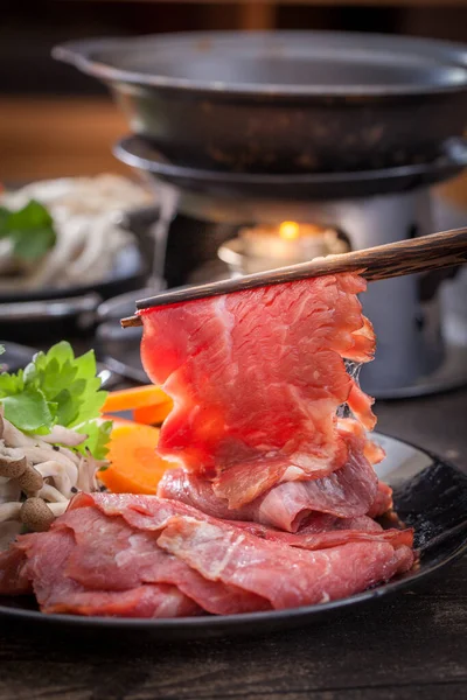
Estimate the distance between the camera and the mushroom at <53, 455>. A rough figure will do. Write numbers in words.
Seven hundred thirty millimetres.
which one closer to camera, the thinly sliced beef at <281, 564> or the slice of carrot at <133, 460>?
The thinly sliced beef.
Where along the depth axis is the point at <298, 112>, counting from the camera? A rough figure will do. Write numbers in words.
Nine hundred forty-six millimetres.
